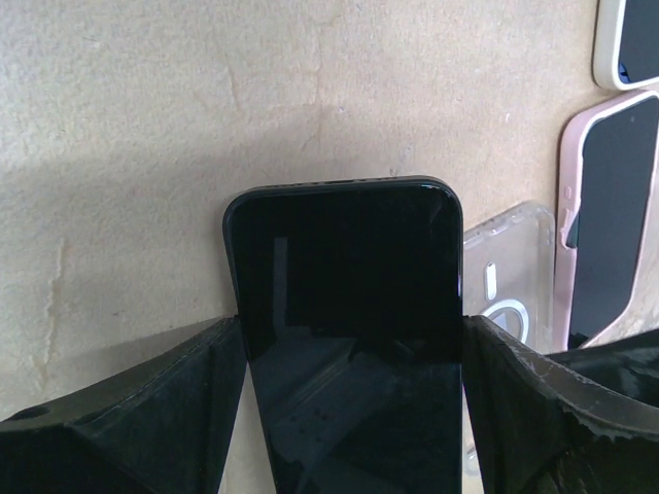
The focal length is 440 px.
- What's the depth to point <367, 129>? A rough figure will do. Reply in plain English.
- Estimated at 155 millimeters.
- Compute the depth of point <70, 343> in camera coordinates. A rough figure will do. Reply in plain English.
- It's about 133 millimeters away.
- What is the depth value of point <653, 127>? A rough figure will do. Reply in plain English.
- Around 222 millimeters.
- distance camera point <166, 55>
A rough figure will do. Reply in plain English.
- It's 120 millimeters away.
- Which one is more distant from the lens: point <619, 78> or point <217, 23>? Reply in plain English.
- I'd go with point <619, 78>.
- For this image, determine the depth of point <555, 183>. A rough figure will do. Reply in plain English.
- Its depth is about 216 millimeters.
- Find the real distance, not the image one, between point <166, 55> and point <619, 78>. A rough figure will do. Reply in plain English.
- I'd say 197 millimeters.
